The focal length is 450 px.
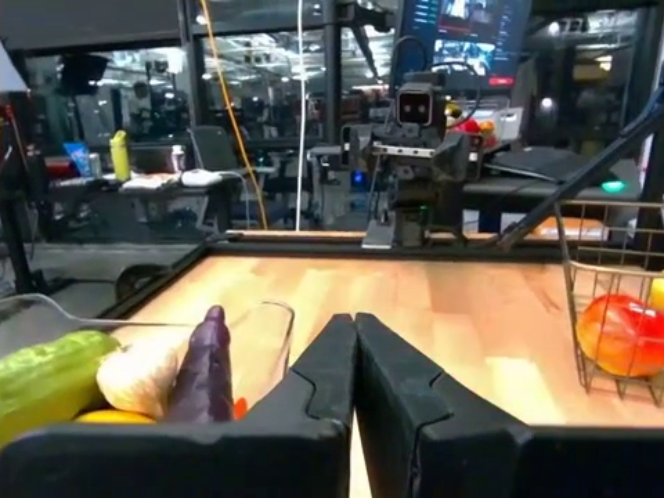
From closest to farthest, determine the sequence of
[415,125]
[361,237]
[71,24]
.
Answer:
[415,125], [361,237], [71,24]

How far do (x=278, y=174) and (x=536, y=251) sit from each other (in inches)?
117.68

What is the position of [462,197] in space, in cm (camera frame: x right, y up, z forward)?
(30.6, 12.2, 106.6)

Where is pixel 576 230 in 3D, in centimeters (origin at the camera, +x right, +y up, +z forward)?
(43.7, 3.3, 81.7)

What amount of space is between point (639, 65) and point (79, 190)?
381.8 centimetres

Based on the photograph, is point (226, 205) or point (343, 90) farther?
point (226, 205)

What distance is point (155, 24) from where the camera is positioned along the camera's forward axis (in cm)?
333.1

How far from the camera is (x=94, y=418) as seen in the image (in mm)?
256

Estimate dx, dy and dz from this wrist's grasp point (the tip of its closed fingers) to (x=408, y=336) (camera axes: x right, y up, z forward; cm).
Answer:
(7.9, -7.8, 39.5)

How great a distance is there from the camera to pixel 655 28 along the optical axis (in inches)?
126.43

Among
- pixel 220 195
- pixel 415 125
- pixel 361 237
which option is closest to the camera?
pixel 415 125

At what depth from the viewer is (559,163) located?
3.816 feet

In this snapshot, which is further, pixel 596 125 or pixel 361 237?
pixel 596 125

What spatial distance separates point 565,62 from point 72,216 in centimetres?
411.4

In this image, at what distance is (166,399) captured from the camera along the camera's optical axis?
0.27m

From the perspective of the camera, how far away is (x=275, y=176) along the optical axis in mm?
3568

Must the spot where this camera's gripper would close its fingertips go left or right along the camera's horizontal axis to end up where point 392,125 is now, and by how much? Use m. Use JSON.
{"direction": "right", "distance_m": 0.074}

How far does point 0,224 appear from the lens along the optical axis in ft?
8.81

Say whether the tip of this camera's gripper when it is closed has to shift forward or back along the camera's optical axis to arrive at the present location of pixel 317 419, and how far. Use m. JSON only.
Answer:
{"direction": "back", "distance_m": 0.051}

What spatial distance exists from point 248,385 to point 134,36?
3.67m

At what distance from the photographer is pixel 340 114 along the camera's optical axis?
4.345ft

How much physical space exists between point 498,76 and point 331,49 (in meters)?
0.51

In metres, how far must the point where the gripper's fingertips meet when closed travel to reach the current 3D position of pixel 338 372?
0.04

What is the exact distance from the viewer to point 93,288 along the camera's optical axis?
3.04 metres

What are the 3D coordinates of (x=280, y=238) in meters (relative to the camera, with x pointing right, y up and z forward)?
(-0.101, 0.020, 0.862)

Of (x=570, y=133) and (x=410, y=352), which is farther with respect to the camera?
(x=570, y=133)

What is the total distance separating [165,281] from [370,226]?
397 mm
